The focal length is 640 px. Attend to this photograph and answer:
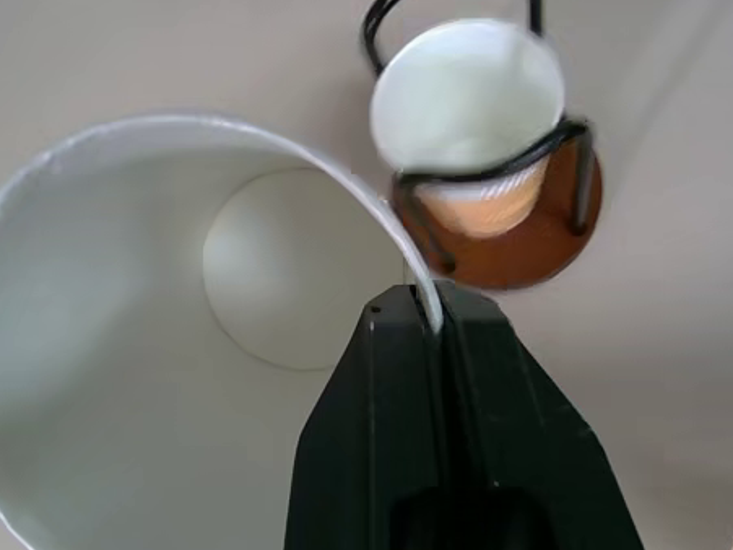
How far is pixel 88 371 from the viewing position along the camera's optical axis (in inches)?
4.65

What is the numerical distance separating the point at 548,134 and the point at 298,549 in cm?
17.9

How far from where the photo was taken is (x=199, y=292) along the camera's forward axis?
159 mm

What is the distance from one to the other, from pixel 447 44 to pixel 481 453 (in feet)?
0.723

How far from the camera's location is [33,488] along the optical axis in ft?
0.312

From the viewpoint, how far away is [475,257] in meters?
0.314

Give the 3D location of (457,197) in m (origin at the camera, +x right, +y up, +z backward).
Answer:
(0.034, 0.029, -0.243)

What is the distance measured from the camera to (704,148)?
0.313 m

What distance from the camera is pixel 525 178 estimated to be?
235mm

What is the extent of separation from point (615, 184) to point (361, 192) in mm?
265

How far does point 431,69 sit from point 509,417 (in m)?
0.217

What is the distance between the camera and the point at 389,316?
80 mm

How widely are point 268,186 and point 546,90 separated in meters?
0.135

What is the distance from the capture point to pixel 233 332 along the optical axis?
164 mm

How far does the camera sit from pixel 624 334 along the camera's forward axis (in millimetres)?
307

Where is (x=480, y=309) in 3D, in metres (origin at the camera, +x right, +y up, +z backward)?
(0.014, -0.004, -0.079)

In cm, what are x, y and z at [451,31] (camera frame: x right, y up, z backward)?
(3.3, 9.5, -24.8)
